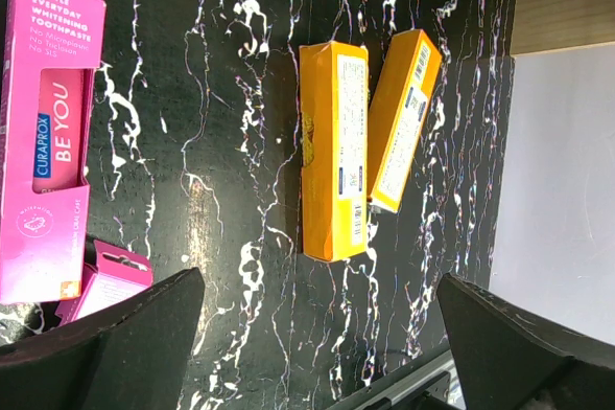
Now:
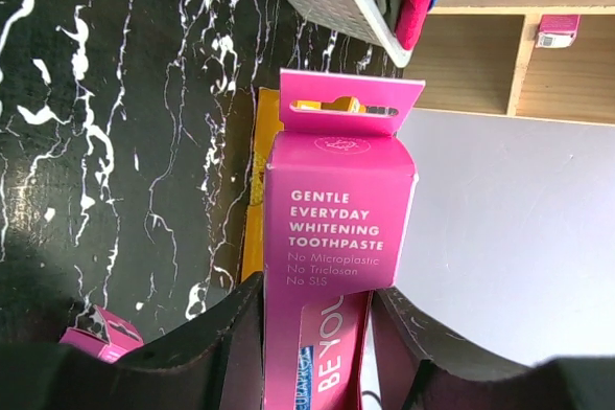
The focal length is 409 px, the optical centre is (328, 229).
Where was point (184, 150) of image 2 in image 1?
[215, 113]
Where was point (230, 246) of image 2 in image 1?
[284, 207]
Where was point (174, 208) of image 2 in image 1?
[212, 169]
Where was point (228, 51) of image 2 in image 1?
[254, 14]
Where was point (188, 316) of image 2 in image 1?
[242, 273]
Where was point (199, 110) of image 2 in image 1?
[228, 73]
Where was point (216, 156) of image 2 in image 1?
[255, 118]
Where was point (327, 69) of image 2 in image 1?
[391, 21]
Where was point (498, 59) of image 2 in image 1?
out of view
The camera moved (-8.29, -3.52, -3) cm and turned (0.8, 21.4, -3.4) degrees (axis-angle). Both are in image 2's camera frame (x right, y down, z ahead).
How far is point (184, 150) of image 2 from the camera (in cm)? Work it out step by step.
Match in image 1: (215, 113)
Lens distortion: small
With the camera's turn undone = (215, 113) rotated by (-0.8, -21.4, 3.4) degrees = (32, 84)
Parallax in x = 32 − 184 = -152 px
Pixels from centre = 32 − 328 = -296 px
Depth = (focal length × move right − pixels from centre × move ahead) / parallax = (409 × (-8.29) − (-296) × (-3)) / (-152) = (-3390.61 − 888) / (-152) = -4278.61 / (-152) = 28.1 cm
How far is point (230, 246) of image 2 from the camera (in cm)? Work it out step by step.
Match in image 1: (284, 207)
Lens distortion: small
With the camera's turn undone = (284, 207) rotated by (-0.8, -21.4, 3.4) degrees = (116, 203)
Parallax in x = 116 − 230 = -114 px
Pixels from centre = 116 − 328 = -212 px
Depth = (focal length × move right − pixels from centre × move ahead) / parallax = (409 × (-8.29) − (-212) × (-3)) / (-114) = (-3390.61 − 636) / (-114) = -4026.61 / (-114) = 35.3 cm
